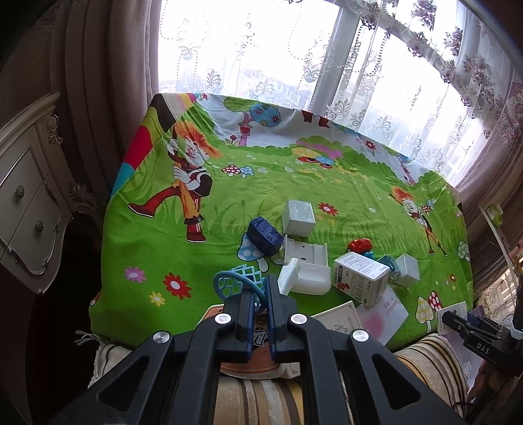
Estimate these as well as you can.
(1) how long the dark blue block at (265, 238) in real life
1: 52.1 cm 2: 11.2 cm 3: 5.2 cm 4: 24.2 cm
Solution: 3
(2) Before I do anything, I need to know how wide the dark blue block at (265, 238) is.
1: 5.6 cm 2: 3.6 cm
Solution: 2
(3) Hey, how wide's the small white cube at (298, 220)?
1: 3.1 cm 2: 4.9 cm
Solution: 2
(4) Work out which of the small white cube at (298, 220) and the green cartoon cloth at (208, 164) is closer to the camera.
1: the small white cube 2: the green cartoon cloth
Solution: 1
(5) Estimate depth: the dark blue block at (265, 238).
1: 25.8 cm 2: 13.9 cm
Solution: 1
